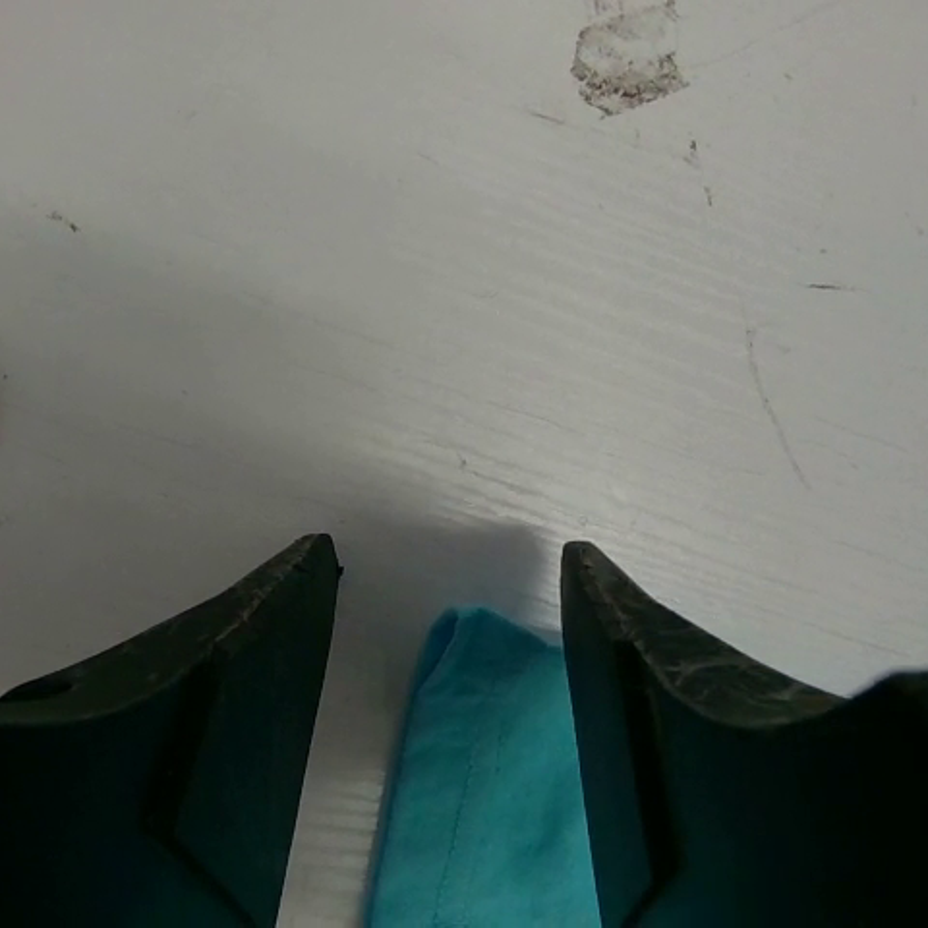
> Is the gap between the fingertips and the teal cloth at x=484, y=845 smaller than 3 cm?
nope
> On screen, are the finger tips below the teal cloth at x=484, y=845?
nope
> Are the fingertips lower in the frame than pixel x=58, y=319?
yep
